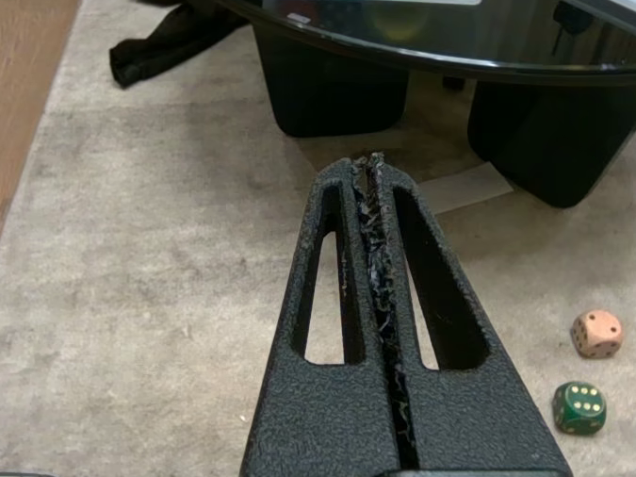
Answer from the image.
> How wide does the hand have to open to take the cream die at (595,335) (m)?
0.063
> Between the cream die at (595,335) and the dark green die at (578,409), what's the distance (m)?
0.121
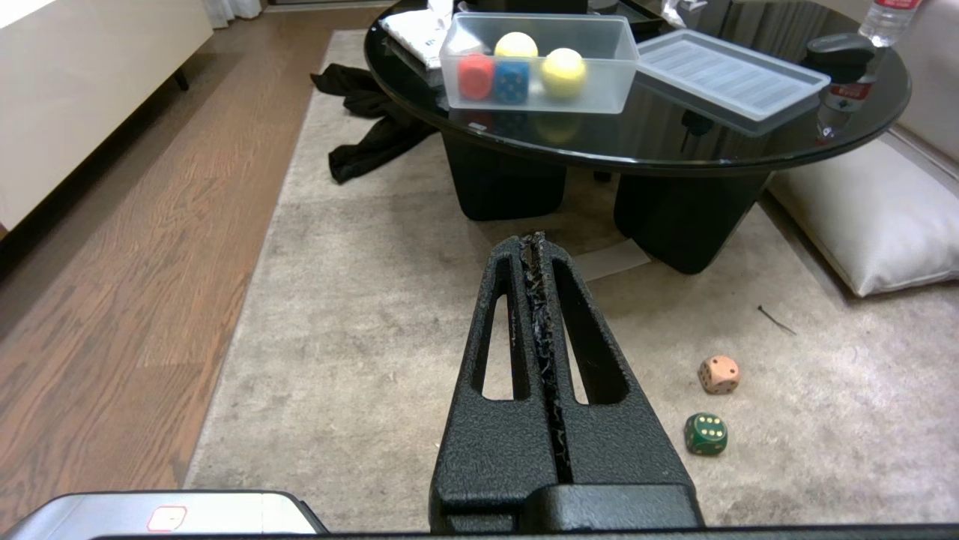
> Between the cream die at (719,375) and the dark green die at (706,434), what's the distance (m)?
0.121
